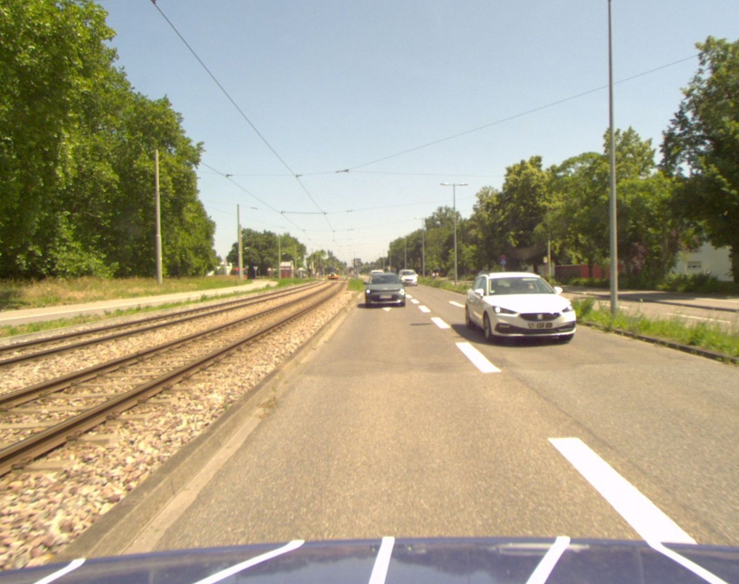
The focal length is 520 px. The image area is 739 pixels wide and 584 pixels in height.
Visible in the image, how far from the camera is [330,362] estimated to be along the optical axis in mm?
9666

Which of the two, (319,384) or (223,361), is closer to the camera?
(319,384)

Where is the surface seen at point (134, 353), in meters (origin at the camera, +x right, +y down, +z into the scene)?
(-4.68, 1.23, 10.59)

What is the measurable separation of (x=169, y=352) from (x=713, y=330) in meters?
10.1

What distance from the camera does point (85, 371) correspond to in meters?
8.77

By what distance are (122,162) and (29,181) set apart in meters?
18.0

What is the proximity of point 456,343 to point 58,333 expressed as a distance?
1021 cm

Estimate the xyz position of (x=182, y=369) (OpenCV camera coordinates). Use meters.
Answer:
(-3.17, 1.32, 8.98)

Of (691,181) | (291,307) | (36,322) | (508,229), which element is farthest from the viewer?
(508,229)

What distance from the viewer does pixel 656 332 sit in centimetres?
982

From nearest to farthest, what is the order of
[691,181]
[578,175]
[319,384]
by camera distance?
[319,384] → [691,181] → [578,175]

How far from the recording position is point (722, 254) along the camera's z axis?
37860mm

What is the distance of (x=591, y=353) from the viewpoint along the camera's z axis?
8358 millimetres

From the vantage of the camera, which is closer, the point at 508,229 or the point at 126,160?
the point at 126,160

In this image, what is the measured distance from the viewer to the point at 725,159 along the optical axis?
77.3ft

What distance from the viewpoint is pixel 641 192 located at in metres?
34.7

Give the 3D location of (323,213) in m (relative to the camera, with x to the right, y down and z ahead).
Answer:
(-3.21, -5.64, 37.01)

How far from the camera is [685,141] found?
87.2 feet

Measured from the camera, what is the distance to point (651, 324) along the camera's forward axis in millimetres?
10666

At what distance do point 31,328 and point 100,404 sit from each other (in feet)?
28.4

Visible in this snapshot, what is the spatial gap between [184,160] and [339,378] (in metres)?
37.9

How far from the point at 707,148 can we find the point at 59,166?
30.1m

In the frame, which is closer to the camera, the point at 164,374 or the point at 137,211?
the point at 164,374
